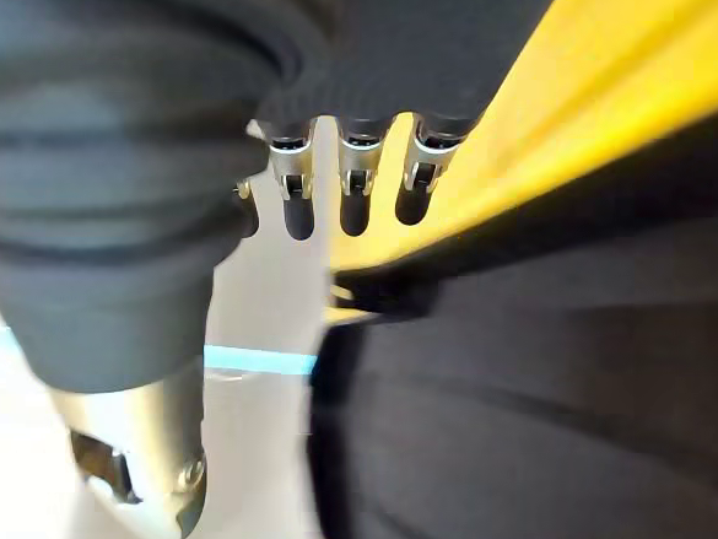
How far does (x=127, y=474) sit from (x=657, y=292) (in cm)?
22.3

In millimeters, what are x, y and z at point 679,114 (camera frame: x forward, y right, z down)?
(173, 134, -64)

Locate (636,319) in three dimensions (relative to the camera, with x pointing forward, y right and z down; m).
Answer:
(0.169, 0.117, 0.022)

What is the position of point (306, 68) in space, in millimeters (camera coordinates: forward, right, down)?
(69, -9, -34)

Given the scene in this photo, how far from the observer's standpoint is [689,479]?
142mm

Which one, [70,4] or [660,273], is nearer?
[70,4]

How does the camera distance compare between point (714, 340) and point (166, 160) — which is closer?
point (166, 160)

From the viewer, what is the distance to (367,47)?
68 mm

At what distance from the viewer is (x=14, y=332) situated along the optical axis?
0.093m

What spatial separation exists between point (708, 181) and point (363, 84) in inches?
6.30

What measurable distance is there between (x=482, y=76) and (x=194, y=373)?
0.116 metres

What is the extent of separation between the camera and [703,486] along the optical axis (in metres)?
0.139

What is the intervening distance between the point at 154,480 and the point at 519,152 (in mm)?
247

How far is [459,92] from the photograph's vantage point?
0.279ft

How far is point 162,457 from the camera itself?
139mm

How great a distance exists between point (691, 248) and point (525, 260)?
6.3 cm

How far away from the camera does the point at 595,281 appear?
182mm

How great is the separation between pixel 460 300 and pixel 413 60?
0.167 meters

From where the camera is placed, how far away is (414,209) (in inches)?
7.10

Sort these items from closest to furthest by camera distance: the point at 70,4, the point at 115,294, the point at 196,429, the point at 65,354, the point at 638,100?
the point at 70,4
the point at 115,294
the point at 65,354
the point at 196,429
the point at 638,100

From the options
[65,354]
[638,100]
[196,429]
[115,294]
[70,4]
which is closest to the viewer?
[70,4]

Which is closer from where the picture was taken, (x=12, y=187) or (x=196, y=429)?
(x=12, y=187)

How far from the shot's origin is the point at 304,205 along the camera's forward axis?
0.594 feet
